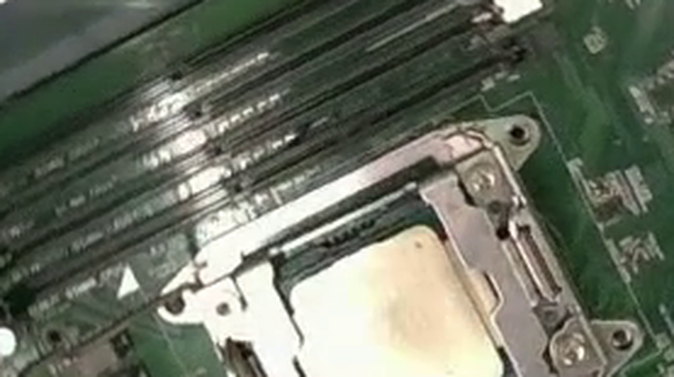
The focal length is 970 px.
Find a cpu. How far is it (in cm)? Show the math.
Location: (405, 329)
Endpoints: (308, 376), (471, 295)
Span in the image = √((471 − 308)² + (376 − 295)²) = 182 px
Real span ≈ 4.5 cm
Distance = focal length × real span / span in the image = 970 × 4.5 / 182 = 24.0 cm
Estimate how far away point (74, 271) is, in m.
0.242
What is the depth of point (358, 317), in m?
0.233
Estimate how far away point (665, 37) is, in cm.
23.1
